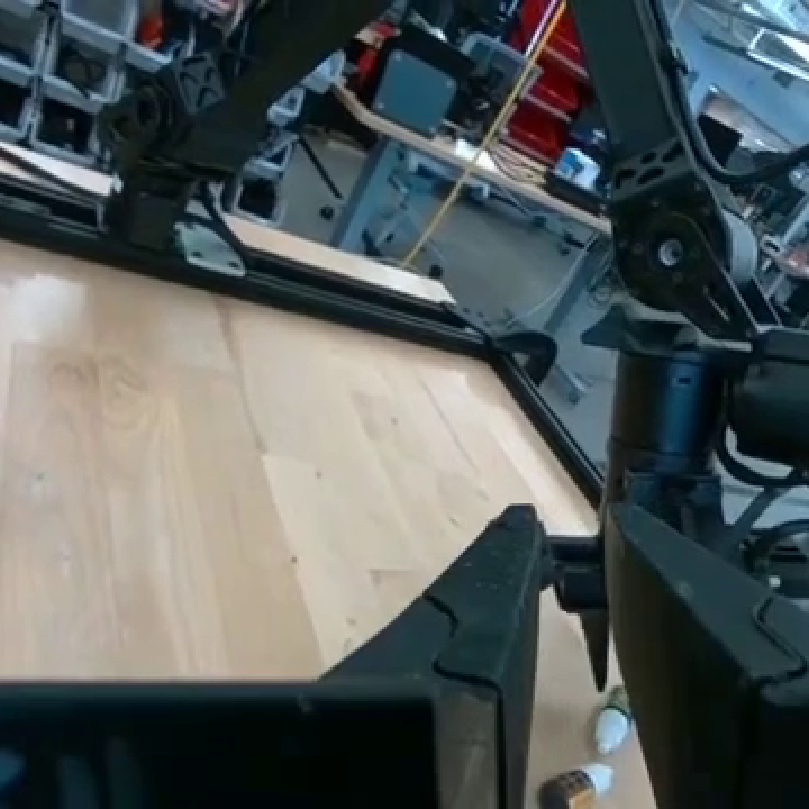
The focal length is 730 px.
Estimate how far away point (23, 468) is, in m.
0.365
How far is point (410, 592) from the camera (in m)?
0.436
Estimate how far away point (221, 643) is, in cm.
34.1
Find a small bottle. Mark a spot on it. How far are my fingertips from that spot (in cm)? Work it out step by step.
Where the fingertips would meet: pixel (569, 532), depth ≈ 10.9 cm
Small bottle: pixel (612, 708), depth ≈ 42.3 cm
Forward = object depth - fingertip depth = 42.3 - 10.9 = 31.4 cm
Right of the fingertips ≈ 5.6 cm
Down from the fingertips ≈ 15.7 cm
Total distance = √(forward² + right² + down²) = √(31.4² + 5.6² + 15.7²) = 35.6 cm
